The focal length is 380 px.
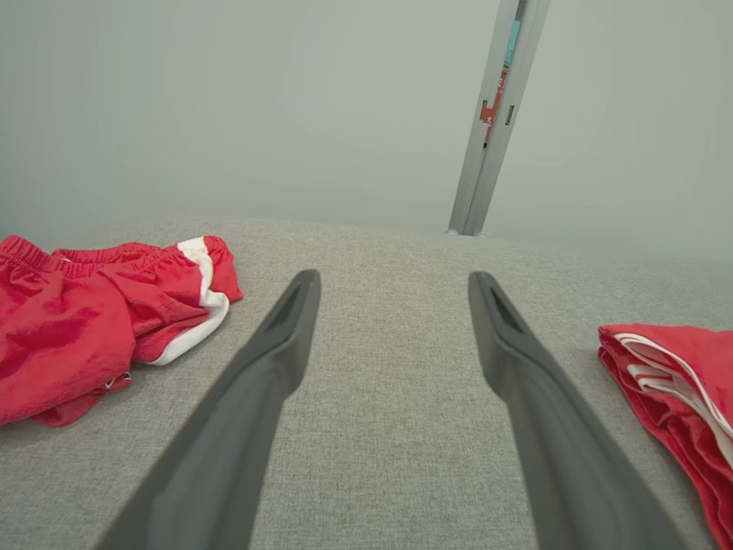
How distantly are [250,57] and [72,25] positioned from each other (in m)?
0.289

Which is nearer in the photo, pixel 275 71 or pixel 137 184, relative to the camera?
pixel 275 71

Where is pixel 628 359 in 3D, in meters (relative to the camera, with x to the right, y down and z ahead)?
(0.186, 0.060, 0.257)

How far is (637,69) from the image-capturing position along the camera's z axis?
24.58 inches

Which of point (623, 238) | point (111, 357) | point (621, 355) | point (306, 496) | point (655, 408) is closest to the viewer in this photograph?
point (306, 496)

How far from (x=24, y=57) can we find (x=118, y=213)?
29.6cm

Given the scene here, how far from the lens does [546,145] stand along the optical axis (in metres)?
0.698

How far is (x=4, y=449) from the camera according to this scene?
196 mm

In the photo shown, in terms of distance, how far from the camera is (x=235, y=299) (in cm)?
30.8

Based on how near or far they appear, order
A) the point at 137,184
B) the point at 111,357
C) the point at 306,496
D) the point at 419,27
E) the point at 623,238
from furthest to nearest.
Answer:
the point at 623,238 → the point at 137,184 → the point at 419,27 → the point at 111,357 → the point at 306,496

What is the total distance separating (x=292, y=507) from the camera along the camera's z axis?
7.35 inches

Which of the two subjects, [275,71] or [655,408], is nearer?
[655,408]

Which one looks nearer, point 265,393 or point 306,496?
point 265,393

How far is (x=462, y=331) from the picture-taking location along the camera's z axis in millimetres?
298

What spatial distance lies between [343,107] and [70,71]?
46.9 centimetres

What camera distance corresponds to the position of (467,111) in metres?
0.664

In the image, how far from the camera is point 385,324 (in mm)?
298

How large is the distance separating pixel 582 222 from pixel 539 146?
0.211 meters

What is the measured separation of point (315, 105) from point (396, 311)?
49.3cm

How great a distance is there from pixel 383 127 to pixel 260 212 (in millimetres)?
300

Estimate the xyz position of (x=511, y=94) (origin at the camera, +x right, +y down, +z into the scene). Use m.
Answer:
(0.261, -0.327, 0.649)

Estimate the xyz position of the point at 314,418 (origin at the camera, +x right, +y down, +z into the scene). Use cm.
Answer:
(-3.0, 8.6, 22.6)

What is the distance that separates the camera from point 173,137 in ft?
2.247
